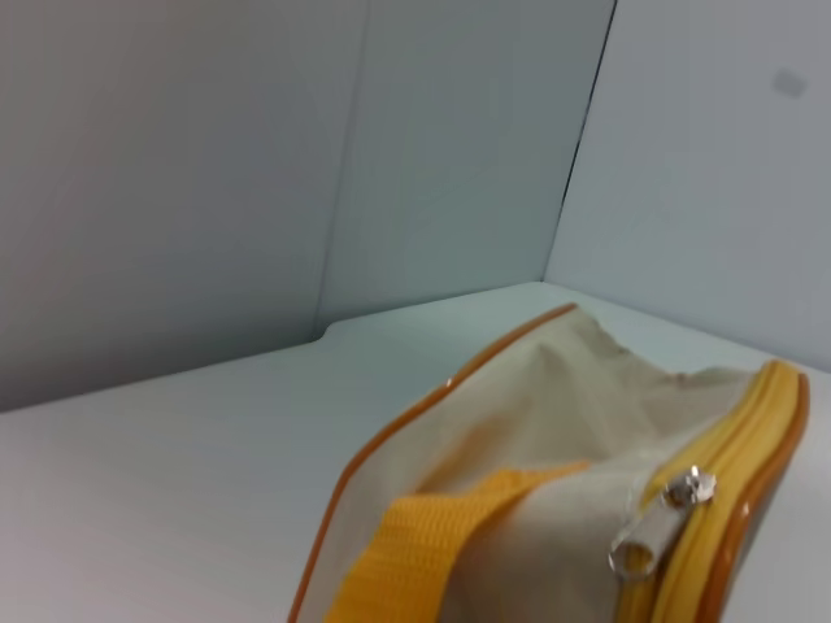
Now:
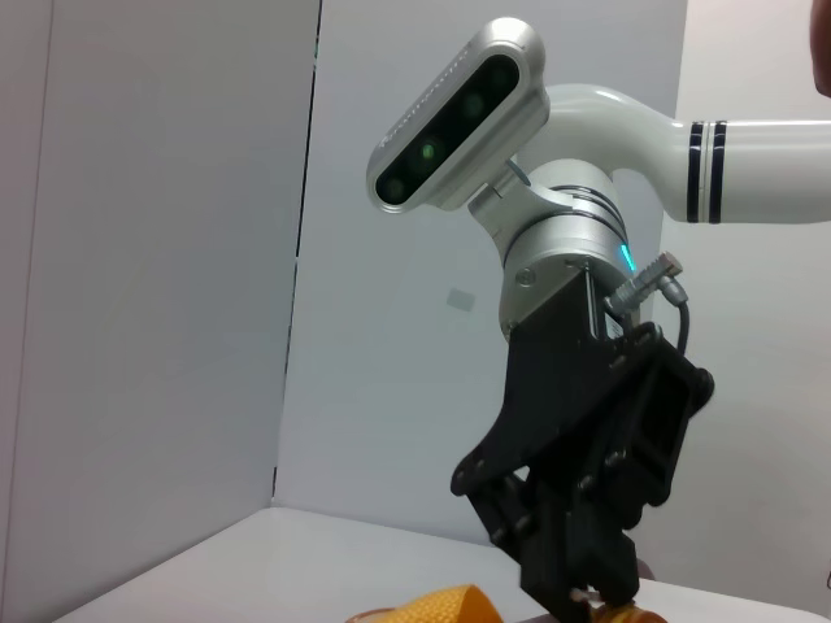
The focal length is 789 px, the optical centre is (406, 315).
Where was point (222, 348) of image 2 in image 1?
[522, 110]
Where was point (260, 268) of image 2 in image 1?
[569, 32]
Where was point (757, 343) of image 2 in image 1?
out of view
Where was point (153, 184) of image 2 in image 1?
out of view
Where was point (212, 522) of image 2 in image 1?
[489, 278]
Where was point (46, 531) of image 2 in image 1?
[359, 238]
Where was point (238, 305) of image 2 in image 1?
[543, 68]
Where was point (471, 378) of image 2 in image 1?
[782, 176]
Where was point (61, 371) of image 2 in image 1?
[387, 93]
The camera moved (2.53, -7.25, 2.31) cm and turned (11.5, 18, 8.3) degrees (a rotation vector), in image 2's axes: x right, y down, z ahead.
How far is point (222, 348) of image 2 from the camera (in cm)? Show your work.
In image 1: (522, 110)
Lens distortion: small
With the camera's turn undone = (522, 110) rotated by (-11.5, -18, -8.3) degrees = (253, 276)
Disparity in y = 276 - 348 = -72 px
Pixels from centre = 276 - 315 = -39 px
Depth = (focal length * move down - pixels from centre * move ahead) / disparity = (789 * (-7.25) - (-39) * 2.31) / (-72) = (-5720.25 - (-90.09)) / (-72) = -5630.16 / (-72) = 78.2 cm
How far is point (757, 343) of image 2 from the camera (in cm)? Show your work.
In image 1: out of view, so can't triangulate
Depth by eye ~ 139.9 cm
